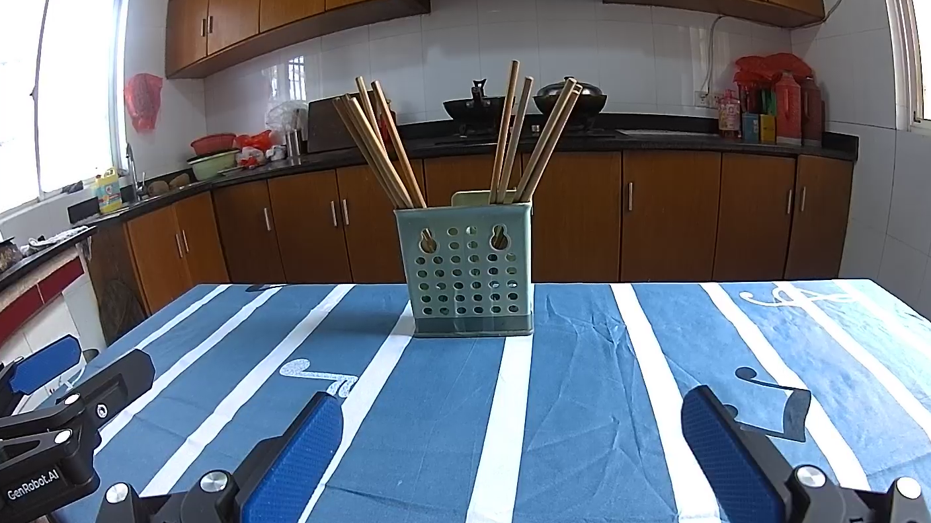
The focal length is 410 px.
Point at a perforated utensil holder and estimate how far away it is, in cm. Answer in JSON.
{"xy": [467, 253], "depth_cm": 39.2}
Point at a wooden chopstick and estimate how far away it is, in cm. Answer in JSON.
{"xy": [497, 197], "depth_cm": 36.9}
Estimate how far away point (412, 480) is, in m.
0.245
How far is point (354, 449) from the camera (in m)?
0.270
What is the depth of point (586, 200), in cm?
150.2
